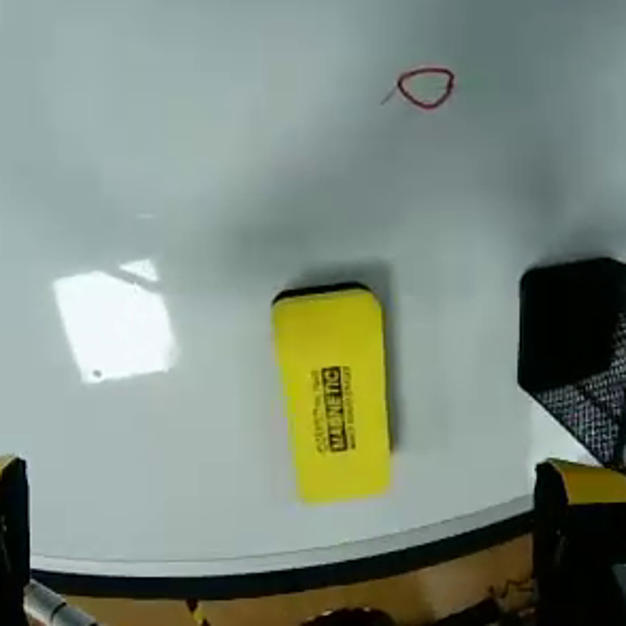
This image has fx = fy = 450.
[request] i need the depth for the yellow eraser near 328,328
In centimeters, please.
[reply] 19.5 cm
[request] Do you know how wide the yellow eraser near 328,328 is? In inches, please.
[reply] 1.9 in
